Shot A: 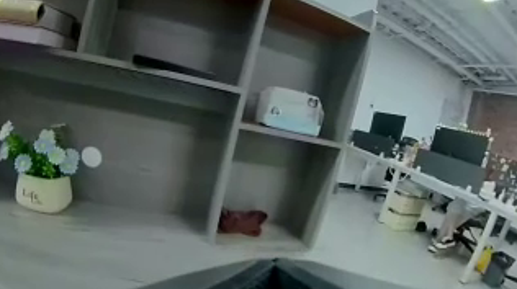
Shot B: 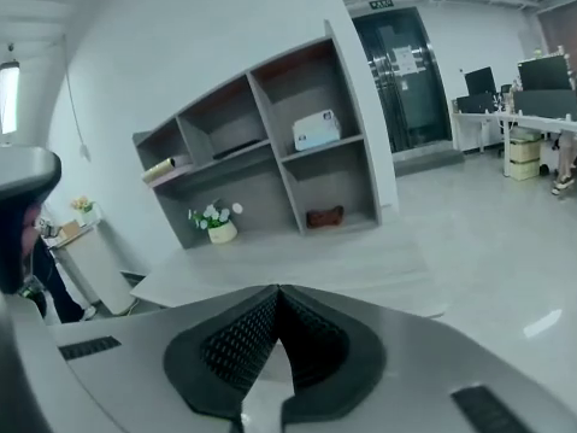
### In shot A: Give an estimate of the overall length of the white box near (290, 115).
Approx. 0.148 metres

